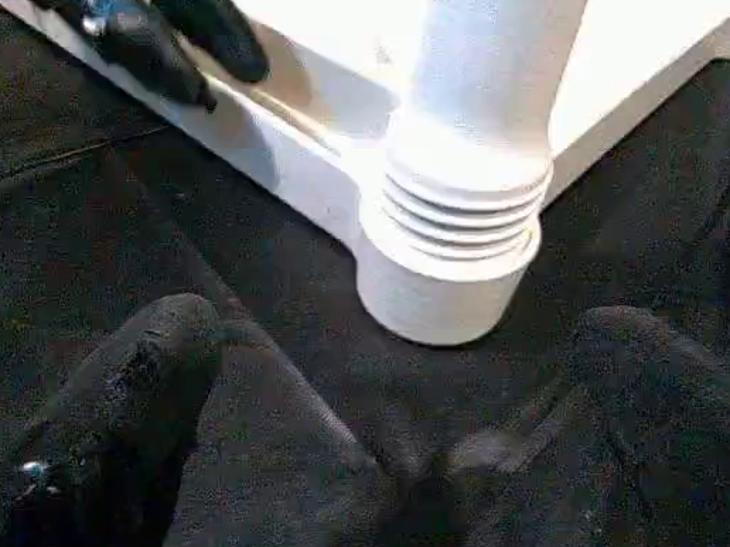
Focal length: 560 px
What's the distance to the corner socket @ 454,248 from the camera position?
~17 centimetres.

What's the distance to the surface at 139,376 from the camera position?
~7 centimetres.

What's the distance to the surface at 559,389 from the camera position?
~19 centimetres.

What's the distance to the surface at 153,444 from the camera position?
~7 centimetres.

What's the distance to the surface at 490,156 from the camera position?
~15 centimetres.

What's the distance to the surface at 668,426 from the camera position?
~7 centimetres.

